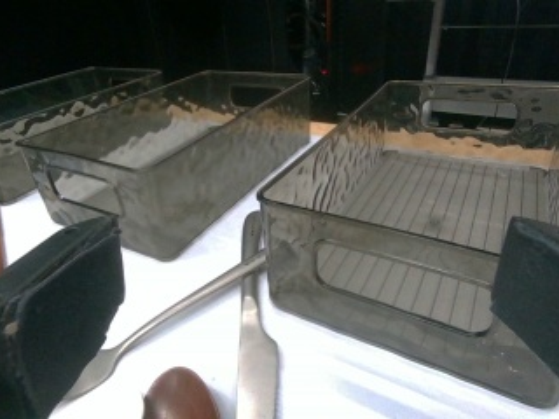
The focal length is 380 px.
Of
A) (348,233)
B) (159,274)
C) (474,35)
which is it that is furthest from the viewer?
(474,35)

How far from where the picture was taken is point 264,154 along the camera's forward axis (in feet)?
1.21

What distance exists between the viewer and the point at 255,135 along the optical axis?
0.34 metres

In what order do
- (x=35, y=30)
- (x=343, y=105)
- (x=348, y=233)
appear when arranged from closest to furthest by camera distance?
1. (x=348, y=233)
2. (x=35, y=30)
3. (x=343, y=105)

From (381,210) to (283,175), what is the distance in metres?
0.13

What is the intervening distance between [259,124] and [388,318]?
8.54 inches

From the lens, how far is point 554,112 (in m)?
0.33

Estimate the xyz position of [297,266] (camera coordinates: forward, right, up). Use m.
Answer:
(0.205, 0.010, -0.031)

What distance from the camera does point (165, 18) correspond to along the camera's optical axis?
1.61 metres

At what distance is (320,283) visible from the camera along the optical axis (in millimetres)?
203

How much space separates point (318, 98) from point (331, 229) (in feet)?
6.27

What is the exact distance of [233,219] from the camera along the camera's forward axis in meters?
0.33

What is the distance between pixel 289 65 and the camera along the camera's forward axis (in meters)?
1.70

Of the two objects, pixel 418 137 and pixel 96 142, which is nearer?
pixel 96 142

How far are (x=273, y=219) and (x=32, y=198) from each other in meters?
0.32

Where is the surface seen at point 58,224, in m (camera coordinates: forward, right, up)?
(0.335, -0.199, -0.013)

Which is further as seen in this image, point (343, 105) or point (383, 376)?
point (343, 105)

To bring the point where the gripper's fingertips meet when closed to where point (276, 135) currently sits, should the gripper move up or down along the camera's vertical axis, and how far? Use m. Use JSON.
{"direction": "up", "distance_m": 0.081}

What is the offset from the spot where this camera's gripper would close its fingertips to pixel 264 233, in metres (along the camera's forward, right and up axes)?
(0.093, -0.014, -0.006)

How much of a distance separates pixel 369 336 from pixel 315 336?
0.03 m

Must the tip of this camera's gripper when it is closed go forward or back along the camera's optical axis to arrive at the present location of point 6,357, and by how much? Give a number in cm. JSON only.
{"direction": "back", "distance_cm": 5.8}

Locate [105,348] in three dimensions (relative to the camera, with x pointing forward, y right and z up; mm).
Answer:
(218, -101, -81)

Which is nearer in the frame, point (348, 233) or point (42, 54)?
point (348, 233)

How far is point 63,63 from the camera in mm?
1323

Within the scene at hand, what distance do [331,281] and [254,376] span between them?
0.274 feet

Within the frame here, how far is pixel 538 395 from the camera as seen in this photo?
0.550 feet

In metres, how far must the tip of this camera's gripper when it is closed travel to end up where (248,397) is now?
0.11
